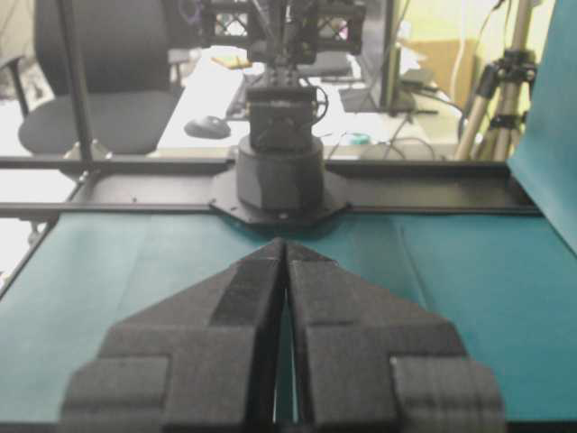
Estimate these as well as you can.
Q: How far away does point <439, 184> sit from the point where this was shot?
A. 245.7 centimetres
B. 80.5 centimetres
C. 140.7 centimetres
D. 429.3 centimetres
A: B
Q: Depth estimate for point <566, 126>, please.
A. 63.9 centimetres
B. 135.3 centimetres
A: A
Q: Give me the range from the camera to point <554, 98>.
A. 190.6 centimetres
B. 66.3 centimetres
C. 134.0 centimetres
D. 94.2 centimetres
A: B
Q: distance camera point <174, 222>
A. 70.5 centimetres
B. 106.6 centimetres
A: A
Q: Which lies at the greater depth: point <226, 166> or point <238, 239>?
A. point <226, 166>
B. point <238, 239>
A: A
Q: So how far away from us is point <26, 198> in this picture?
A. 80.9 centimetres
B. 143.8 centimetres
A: A
